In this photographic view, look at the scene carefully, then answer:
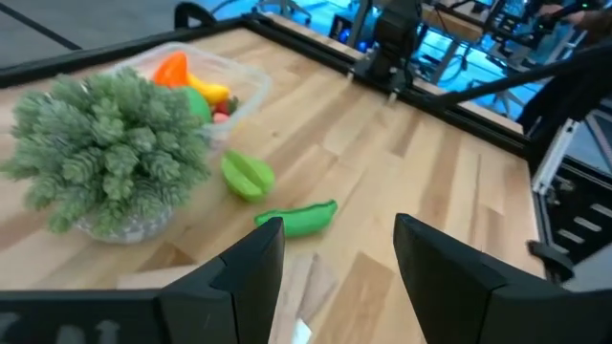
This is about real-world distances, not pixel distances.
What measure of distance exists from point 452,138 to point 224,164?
0.48 metres

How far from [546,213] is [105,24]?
297.6 cm

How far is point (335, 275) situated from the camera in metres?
0.33

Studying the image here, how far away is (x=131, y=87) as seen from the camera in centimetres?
22.2

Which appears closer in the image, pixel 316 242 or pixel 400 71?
pixel 316 242

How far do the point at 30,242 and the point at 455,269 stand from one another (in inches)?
13.65

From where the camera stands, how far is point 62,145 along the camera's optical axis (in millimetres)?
208

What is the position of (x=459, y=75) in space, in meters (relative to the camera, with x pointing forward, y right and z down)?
(3.171, 1.548, -1.024)

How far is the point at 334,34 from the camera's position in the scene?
8.192 feet

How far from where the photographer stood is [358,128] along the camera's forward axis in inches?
22.02

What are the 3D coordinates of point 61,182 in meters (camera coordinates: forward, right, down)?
(0.211, -0.170, 0.005)

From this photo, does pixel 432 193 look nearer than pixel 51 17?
Yes

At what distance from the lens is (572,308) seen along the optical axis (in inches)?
1.59

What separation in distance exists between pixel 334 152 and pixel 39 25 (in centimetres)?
267.3

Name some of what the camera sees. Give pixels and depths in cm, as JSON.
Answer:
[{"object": "yellow banana", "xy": [212, 93], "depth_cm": 45.2}]

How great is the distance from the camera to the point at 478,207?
479 mm

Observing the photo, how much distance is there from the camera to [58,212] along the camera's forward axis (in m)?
0.21

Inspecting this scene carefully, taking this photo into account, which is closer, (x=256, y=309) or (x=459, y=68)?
(x=256, y=309)
